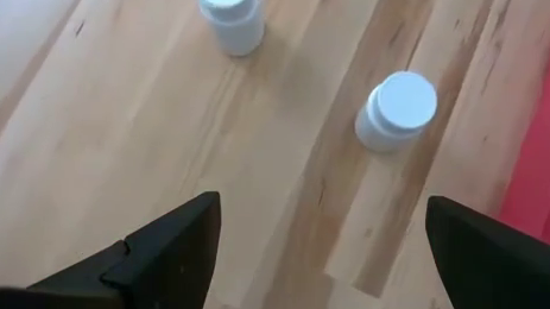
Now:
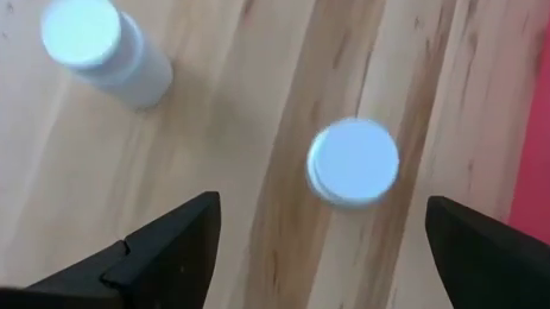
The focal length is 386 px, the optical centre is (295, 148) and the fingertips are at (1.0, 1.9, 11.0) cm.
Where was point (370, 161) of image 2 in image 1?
[417, 101]
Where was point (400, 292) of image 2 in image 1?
[416, 226]
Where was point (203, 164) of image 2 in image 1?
[276, 110]
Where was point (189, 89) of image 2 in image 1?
[273, 47]
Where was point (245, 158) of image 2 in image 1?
[309, 107]
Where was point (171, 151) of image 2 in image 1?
[252, 97]
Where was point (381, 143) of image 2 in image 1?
[427, 91]
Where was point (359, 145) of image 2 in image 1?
[410, 90]
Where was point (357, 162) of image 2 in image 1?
[408, 100]
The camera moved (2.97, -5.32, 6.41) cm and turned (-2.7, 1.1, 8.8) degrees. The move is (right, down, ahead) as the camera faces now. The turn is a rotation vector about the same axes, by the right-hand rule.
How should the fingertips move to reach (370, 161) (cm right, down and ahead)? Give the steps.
In image 1: (417, 101)
Lens distortion: small
Without the rotation = (417, 101) rotated by (2.7, -1.1, -8.8) degrees = (400, 65)
Disparity in y = 65 - 161 = -96 px
Pixels from centre = 65 - 148 = -83 px
Depth = (focal length * move down - pixels from centre * move ahead) / disparity = (386 * (-5.32) - (-83) * 6.41) / (-96) = (-2053.52 - (-532.03)) / (-96) = -1521.49 / (-96) = 15.8 cm
Right of the camera = (x - centre x) * depth / focal length = (370 - 295) * 15.8 / 386 = 3.1 cm
Down from the camera = (y - centre y) * depth / focal length = (161 - 148) * 15.8 / 386 = 0.5 cm
From the fingertips = (right, down, depth) - fingertips = (3.1, 0.5, 15.8) - (1.0, 1.9, 11.0) = (2.1, -1.4, 4.8) cm
Would closing now pinch that exact spot? no
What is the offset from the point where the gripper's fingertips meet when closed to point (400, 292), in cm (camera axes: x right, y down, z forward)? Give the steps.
In image 1: (416, 226)
Lens distortion: small
Without the rotation = (416, 226) rotated by (2.7, -1.1, -8.8) degrees = (416, 188)
Disparity in y = 188 - 292 = -104 px
Pixels from centre = 188 - 148 = 40 px
Depth = (focal length * move down - pixels from centre * move ahead) / disparity = (386 * (-5.32) - 40 * 6.41) / (-104) = (-2053.52 - 256.4) / (-104) = -2309.92 / (-104) = 22.2 cm
Right of the camera = (x - centre x) * depth / focal length = (400 - 295) * 22.2 / 386 = 6.0 cm
Down from the camera = (y - centre y) * depth / focal length = (292 - 148) * 22.2 / 386 = 8.3 cm
From the fingertips = (right, down, depth) - fingertips = (6.0, 8.3, 22.2) - (1.0, 1.9, 11.0) = (5.0, 6.4, 11.2) cm
Would closing now pinch that exact spot? no
